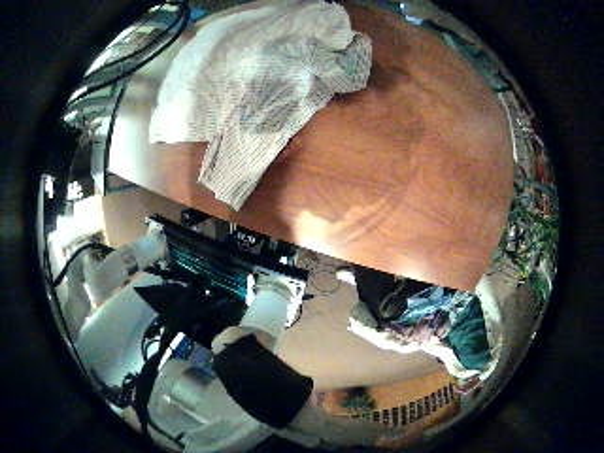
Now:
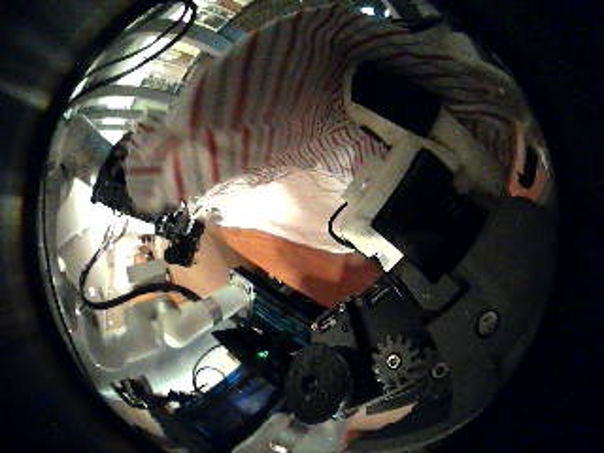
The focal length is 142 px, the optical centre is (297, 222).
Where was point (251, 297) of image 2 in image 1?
[164, 241]
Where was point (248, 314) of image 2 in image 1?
[168, 264]
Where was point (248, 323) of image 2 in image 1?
[171, 277]
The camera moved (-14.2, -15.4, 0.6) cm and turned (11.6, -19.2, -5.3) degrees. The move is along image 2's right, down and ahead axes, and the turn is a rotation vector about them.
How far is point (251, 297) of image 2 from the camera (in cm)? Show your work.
In image 1: (164, 241)
Lens distortion: too large to triangulate
Estimated depth: about 46.1 cm
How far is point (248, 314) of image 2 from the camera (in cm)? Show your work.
In image 1: (168, 264)
Lens distortion: too large to triangulate
Estimated depth: about 48.7 cm
